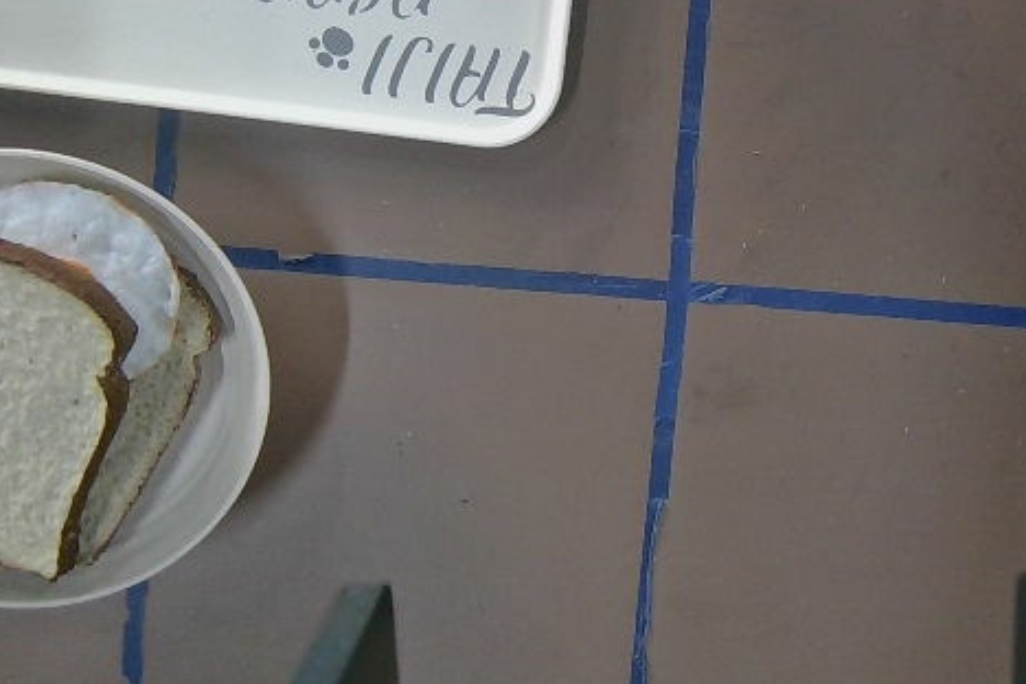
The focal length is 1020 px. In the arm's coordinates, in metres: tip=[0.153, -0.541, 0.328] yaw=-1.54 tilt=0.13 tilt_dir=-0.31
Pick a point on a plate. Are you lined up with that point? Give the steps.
Plate: pixel (202, 474)
Spot straight below the gripper: (621, 365)
Gap right in the image ≈ -0.191 m
Gap up in the image ≈ -0.042 m
Image right, in the arm's axes = (cos(yaw), sin(yaw)) = (cos(-1.54), sin(-1.54)) = (0.031, -1.000)
Image up, in the arm's axes = (-sin(yaw), cos(yaw)) = (1.000, 0.031)
Move = gap right * image right + gap up * image up = -0.191 * (0.031, -1.000) + (-0.042) * (1.000, 0.031) = (-0.048, 0.190) m
Goal = tip + move = (0.153, -0.541) + (-0.048, 0.190) = (0.105, -0.351) m
Length of the move = sqrt((-0.048)^2 + 0.190^2) = 0.196 m
Lined up (within 0.02 m)? 0.196 >= 0.02, so no
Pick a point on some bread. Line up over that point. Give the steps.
Bread: pixel (27, 338)
Spot straight below the gripper: (621, 365)
Gap right in the image ≈ -0.248 m
Gap up in the image ≈ 0.024 m
Image right, in the arm's axes = (cos(yaw), sin(yaw)) = (cos(-1.54), sin(-1.54)) = (0.031, -1.000)
Image up, in the arm's axes = (-sin(yaw), cos(yaw)) = (1.000, 0.031)
Move = gap right * image right + gap up * image up = -0.248 * (0.031, -1.000) + 0.024 * (1.000, 0.031) = (0.016, 0.249) m
Goal = tip + move = (0.153, -0.541) + (0.016, 0.249) = (0.169, -0.292) m
Length of the move = sqrt(0.016^2 + 0.249^2) = 0.250 m
Lined up already (within 0.02 m)? 0.250 >= 0.02, so no
